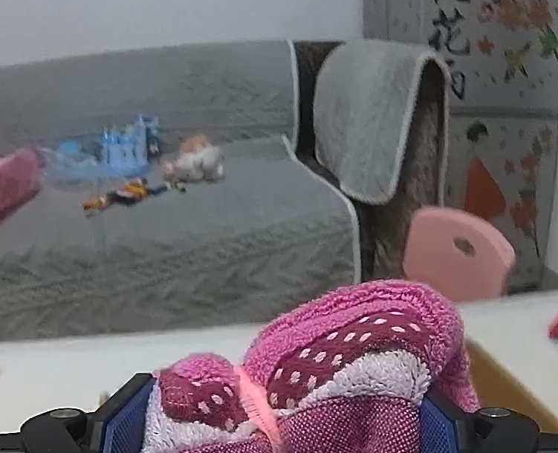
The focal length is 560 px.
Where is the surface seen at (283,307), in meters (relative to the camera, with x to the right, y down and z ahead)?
(0.010, 0.188, 1.291)

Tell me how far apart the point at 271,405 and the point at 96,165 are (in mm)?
1472

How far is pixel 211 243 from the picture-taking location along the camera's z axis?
121.5 cm

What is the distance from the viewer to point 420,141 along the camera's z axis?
1257 millimetres

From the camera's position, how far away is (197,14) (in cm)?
172.6

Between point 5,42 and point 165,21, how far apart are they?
1.758 feet

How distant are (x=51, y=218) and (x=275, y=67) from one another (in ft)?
2.744

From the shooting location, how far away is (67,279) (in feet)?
3.867

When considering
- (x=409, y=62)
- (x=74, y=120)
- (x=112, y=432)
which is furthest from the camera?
(x=74, y=120)

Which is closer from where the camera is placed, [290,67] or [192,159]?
[192,159]

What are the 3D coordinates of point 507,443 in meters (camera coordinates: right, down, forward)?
(0.038, 0.035, 0.082)

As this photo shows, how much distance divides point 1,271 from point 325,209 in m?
0.747

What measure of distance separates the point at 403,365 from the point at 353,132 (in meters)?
1.197

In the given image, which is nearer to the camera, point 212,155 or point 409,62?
point 409,62

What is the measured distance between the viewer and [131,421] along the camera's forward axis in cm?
11.2

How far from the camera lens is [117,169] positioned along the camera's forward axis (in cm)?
149.7

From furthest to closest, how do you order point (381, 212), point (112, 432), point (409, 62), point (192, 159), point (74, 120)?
1. point (74, 120)
2. point (192, 159)
3. point (381, 212)
4. point (409, 62)
5. point (112, 432)

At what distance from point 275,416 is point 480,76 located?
1.514m

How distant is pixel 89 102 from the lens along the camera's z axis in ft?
5.301

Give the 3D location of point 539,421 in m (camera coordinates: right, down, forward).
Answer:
(0.199, 0.146, 0.377)

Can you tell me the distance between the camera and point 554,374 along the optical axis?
0.509 meters

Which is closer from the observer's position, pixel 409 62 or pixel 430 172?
pixel 409 62

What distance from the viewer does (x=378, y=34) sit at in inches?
67.32
